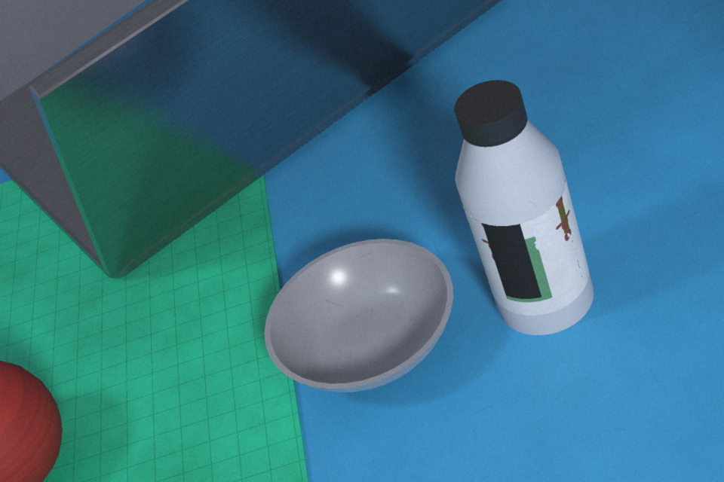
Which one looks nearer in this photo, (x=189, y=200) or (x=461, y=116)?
(x=461, y=116)

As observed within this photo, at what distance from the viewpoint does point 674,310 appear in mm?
597

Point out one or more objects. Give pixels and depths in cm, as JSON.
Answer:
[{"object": "bottle", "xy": [520, 212], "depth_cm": 55.4}]

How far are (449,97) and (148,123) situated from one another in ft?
0.741

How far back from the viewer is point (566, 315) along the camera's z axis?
60.4 centimetres

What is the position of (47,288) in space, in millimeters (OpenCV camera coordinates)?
(-190, 28, 749)

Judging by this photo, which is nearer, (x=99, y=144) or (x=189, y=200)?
(x=99, y=144)

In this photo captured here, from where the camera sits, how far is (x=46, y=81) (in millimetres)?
529

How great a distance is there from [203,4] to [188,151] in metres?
0.125

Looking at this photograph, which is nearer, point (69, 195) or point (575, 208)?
point (575, 208)

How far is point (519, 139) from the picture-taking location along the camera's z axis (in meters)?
0.543

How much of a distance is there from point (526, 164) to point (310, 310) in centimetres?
16.2

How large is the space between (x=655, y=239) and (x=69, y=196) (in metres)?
0.371

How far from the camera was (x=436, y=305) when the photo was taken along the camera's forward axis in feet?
2.059

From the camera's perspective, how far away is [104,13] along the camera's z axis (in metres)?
2.479

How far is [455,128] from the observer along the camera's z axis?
745mm

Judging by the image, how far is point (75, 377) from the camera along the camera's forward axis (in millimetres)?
686

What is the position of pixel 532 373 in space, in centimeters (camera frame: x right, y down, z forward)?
(8.2, 6.4, 59.6)
